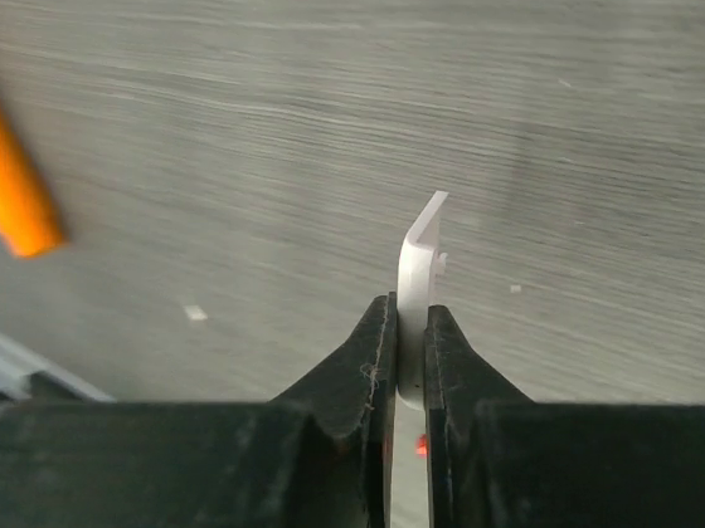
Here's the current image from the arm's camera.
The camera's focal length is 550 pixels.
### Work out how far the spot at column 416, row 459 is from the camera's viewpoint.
The camera is 0.264 metres from the spot at column 416, row 459.

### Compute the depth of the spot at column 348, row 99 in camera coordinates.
It's about 0.231 metres away.

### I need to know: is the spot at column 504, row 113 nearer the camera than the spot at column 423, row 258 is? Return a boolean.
False

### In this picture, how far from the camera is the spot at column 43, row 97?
That's 0.361 metres.

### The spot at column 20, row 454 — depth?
Around 0.035 metres.

